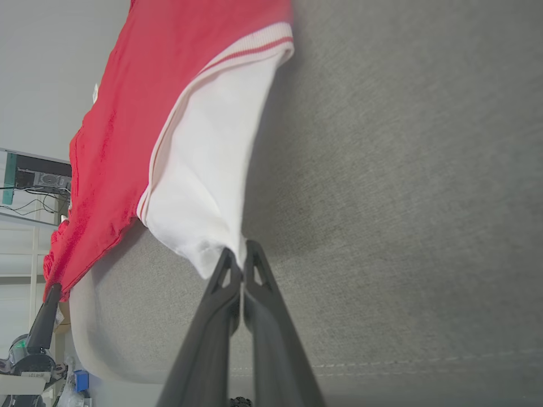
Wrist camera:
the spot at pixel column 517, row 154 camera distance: 84 mm.
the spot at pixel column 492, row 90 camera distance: 88 mm.
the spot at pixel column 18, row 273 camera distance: 1838 mm.
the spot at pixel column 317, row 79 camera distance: 129 mm.
